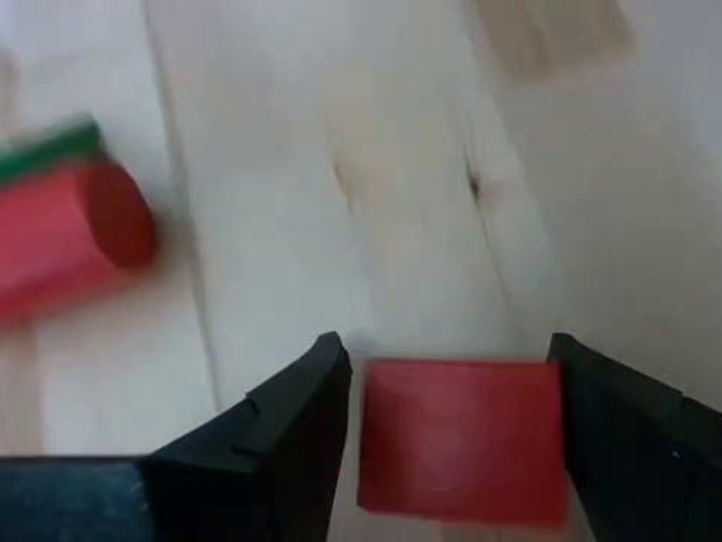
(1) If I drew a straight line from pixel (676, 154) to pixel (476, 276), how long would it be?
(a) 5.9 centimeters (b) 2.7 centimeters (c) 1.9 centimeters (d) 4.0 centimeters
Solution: (a) 5.9 centimeters
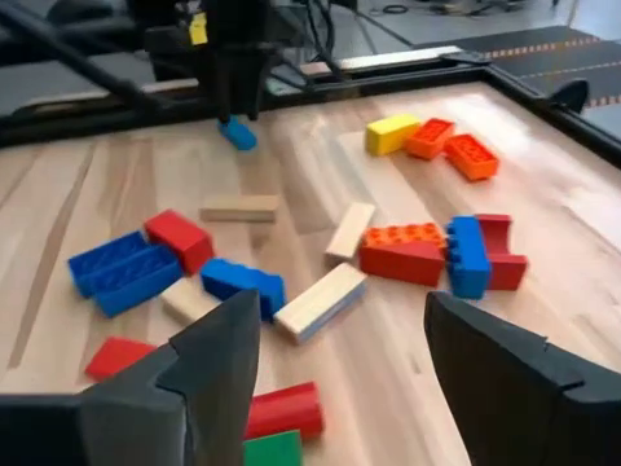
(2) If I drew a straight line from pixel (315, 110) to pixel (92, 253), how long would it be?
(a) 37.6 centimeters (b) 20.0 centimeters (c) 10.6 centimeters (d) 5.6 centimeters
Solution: (a) 37.6 centimeters
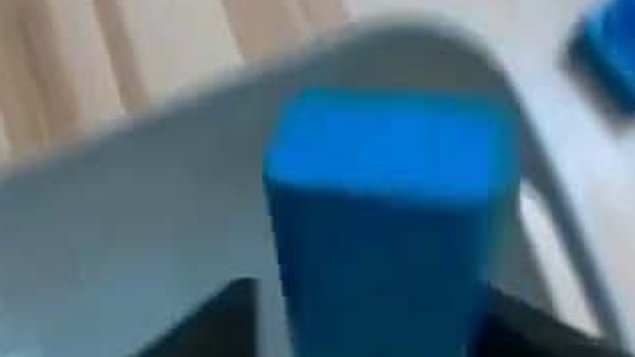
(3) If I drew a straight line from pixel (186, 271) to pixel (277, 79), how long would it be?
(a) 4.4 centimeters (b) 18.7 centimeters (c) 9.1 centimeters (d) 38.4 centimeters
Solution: (c) 9.1 centimeters
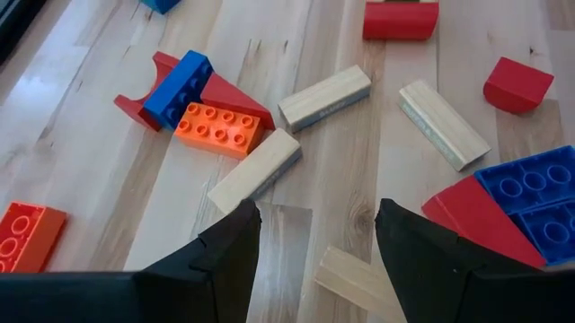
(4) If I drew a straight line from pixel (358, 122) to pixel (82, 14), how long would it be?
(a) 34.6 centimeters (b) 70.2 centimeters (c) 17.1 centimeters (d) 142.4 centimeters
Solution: (a) 34.6 centimeters
